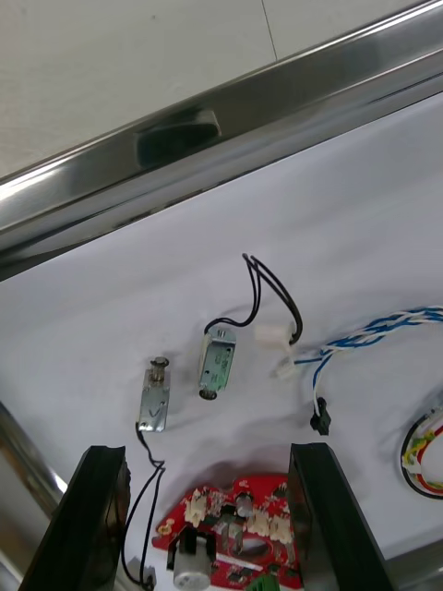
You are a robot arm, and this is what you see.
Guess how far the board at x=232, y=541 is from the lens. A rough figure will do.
16 cm
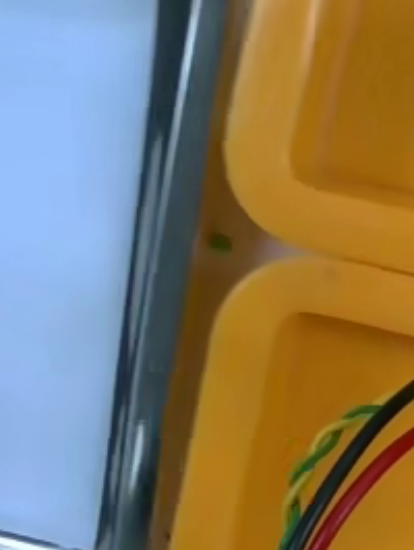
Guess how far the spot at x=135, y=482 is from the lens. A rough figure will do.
27 cm
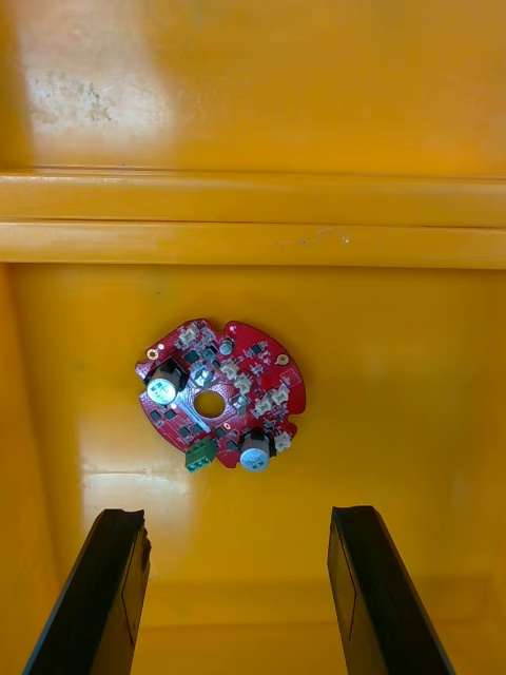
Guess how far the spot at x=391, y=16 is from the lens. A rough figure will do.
18 cm
